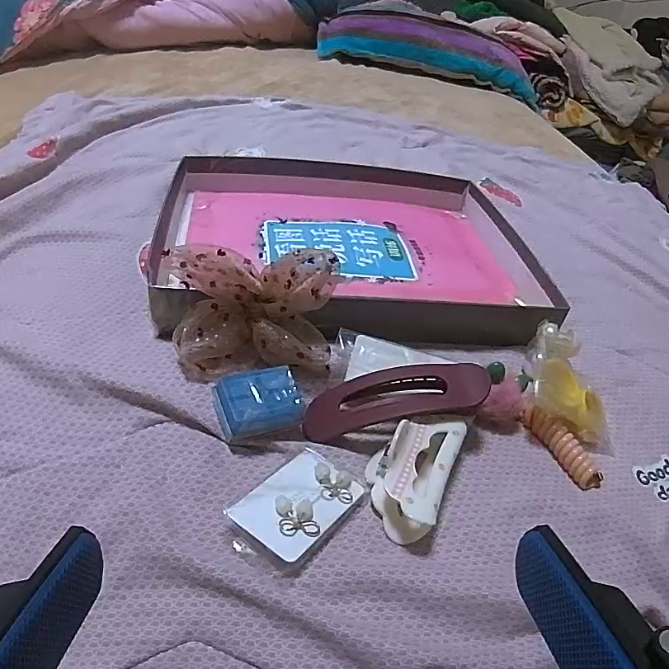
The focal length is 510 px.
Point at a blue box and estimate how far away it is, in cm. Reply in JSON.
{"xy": [258, 406], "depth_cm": 26.3}
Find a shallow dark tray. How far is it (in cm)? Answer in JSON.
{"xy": [543, 286], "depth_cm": 37.7}
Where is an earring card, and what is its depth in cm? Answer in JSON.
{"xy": [295, 513], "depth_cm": 23.3}
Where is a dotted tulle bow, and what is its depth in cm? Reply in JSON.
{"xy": [254, 311], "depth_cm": 28.6}
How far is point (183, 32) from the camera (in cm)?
103.5
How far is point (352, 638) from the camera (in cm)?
20.1
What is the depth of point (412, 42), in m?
1.041
